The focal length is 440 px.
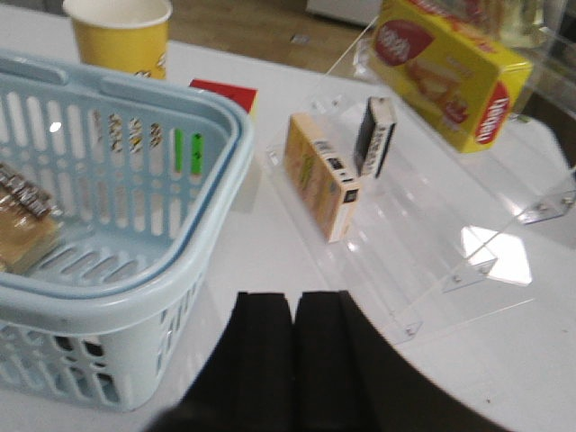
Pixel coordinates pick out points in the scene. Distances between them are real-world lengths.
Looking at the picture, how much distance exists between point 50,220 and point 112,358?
205mm

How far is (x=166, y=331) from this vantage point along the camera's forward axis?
331 millimetres

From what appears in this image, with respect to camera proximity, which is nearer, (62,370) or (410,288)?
(62,370)

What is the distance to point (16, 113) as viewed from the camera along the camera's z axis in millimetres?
449

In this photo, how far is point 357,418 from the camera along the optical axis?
0.241 ft

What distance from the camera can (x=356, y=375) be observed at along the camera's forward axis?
8.1cm

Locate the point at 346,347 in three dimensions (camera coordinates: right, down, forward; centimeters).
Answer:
(1.3, 3.0, 9.2)

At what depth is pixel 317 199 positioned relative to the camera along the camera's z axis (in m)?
0.53

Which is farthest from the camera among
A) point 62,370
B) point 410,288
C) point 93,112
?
point 410,288

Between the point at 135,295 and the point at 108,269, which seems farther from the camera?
the point at 108,269

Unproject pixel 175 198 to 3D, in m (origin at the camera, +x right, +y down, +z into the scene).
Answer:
(-0.111, -0.007, 0.449)

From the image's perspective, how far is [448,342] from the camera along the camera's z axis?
447 mm

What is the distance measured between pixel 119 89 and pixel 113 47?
0.15m

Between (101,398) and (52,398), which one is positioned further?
(52,398)

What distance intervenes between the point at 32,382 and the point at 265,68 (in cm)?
66.3

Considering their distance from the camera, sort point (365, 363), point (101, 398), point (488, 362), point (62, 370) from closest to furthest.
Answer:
point (365, 363), point (62, 370), point (101, 398), point (488, 362)

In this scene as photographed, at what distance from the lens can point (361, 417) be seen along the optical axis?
73mm

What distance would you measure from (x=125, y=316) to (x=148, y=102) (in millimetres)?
217

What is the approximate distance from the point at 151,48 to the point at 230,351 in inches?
19.63

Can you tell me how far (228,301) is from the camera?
45.0cm

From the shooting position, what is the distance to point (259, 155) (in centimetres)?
64.4

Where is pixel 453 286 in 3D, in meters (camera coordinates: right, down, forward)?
(0.149, 0.072, 0.396)

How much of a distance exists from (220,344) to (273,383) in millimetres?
17
